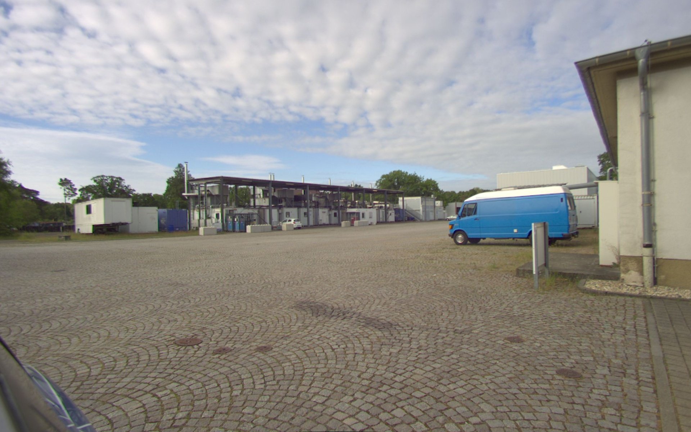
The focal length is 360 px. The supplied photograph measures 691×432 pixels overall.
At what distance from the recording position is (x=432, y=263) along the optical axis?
447 inches

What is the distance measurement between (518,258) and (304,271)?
22.3ft

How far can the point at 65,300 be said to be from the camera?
7.65 metres

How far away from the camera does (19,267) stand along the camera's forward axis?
15.9m

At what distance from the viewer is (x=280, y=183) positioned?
2081 inches

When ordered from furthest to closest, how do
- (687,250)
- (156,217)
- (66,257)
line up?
(156,217)
(66,257)
(687,250)

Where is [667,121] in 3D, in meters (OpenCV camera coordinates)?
(5.85, -1.62, 6.42)

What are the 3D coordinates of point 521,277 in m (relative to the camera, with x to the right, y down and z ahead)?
(4.20, 1.42, 8.33)

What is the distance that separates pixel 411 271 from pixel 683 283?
18.2 feet

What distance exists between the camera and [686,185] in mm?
6258

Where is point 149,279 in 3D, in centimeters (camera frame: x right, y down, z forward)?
(-562, 186, 1058)

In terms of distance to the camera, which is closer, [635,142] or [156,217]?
[635,142]

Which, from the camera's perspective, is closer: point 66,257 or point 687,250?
point 687,250

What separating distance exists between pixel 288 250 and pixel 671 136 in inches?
574

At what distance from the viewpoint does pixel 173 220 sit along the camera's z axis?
140ft

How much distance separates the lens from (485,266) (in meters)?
10.1

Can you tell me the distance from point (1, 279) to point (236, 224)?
32.5m

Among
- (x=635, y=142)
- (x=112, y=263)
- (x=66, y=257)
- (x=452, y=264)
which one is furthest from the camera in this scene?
(x=66, y=257)

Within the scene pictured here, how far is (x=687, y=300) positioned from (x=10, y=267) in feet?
73.4

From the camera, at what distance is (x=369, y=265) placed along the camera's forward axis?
1154 centimetres

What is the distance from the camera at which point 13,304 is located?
7.47 metres

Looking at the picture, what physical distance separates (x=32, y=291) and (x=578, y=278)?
42.1 ft
